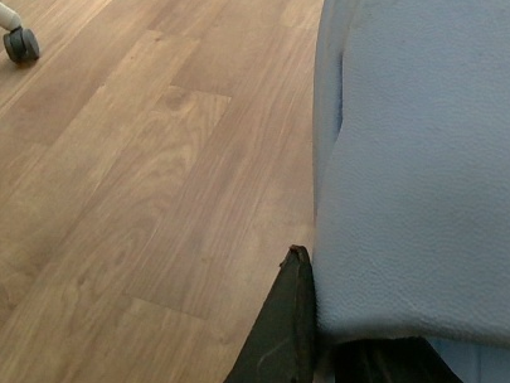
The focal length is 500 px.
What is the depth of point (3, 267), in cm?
61.2
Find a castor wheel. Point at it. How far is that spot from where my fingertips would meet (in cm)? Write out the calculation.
Where the fingertips would meet: pixel (315, 261), depth ≈ 10.2 cm
Castor wheel: pixel (22, 44), depth ≈ 84.1 cm
Forward = object depth - fingertip depth = 84.1 - 10.2 = 73.9 cm
Right of the fingertips ≈ -42.8 cm
Down from the fingertips ≈ -20.8 cm
Straight-line distance = sqrt(forward^2 + right^2 + down^2) = sqrt(73.9^2 + (-42.8)^2 + (-20.8)^2) = 87.9 cm
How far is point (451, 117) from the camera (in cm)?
7.9
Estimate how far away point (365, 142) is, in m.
0.082
